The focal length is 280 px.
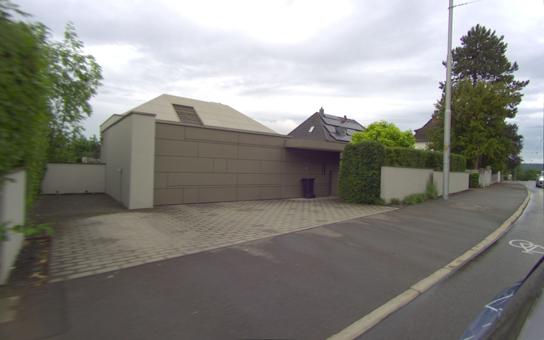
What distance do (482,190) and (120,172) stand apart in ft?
64.0

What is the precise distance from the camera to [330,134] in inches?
1446

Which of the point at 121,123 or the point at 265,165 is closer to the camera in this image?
the point at 121,123

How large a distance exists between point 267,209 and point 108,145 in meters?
8.21

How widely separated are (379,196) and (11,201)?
33.1 ft

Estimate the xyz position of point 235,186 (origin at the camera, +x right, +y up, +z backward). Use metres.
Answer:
(-1.30, -0.73, -10.98)

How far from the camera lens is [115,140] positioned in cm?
1093

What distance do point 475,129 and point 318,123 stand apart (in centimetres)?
1769

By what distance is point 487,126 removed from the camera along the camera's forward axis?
1041 inches

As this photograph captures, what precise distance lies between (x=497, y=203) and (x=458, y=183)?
575cm

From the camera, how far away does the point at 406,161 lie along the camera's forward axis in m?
12.9

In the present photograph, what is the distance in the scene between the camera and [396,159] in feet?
40.1

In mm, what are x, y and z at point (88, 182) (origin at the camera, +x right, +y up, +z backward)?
(-8003, -650, -12508)

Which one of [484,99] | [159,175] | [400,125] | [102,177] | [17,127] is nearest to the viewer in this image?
[17,127]

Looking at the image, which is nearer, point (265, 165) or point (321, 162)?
point (265, 165)

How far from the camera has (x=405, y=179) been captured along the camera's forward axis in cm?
1153

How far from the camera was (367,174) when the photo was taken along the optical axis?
10.5m

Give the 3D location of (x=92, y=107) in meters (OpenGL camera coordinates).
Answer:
(-9.01, 2.92, -14.43)

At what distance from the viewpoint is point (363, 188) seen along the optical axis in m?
10.6

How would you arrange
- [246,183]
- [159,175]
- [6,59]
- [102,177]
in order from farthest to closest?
[102,177] > [246,183] > [159,175] > [6,59]

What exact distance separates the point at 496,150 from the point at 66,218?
104 ft

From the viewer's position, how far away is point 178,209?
27.7 ft
